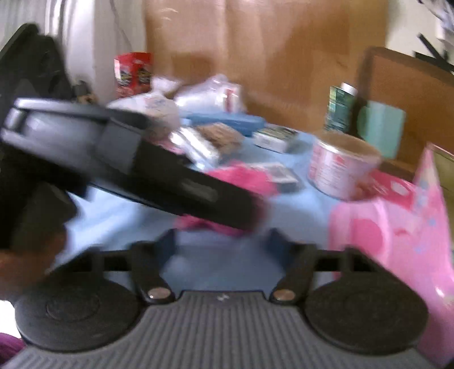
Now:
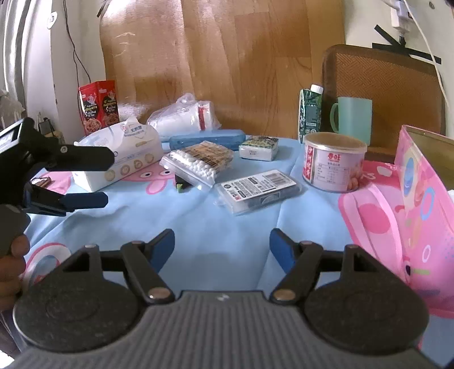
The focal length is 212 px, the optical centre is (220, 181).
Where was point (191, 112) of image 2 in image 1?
[217, 93]
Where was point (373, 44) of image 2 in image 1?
[415, 53]
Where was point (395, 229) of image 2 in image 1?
[389, 256]
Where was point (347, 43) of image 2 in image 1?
[387, 46]
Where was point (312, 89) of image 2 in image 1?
[344, 89]
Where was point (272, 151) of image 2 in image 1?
[287, 144]
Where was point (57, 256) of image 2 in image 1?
hidden
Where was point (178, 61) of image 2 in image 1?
[215, 41]
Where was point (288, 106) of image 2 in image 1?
[319, 102]
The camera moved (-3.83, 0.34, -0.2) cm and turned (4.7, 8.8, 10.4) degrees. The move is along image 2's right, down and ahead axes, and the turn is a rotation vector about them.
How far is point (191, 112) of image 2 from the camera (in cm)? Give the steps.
Same point in image 1: (217, 93)
Lens distortion: too large to triangulate
Depth ≈ 44.4 cm
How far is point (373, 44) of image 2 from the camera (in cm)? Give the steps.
Same point in image 1: (415, 53)
Lens distortion: too large to triangulate
Depth ≈ 31.3 cm
